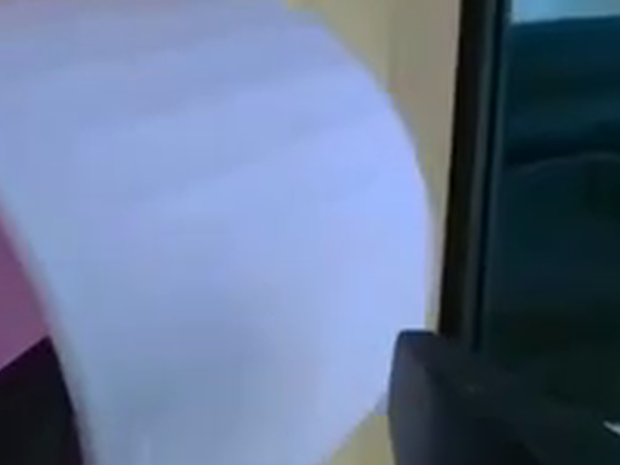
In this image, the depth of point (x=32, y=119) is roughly 99 mm.
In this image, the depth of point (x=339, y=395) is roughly 129 mm.
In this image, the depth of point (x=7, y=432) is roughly 75 mm.
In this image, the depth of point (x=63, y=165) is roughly 97 mm.
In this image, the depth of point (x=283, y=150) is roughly 123 mm.
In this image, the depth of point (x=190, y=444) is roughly 104 mm.
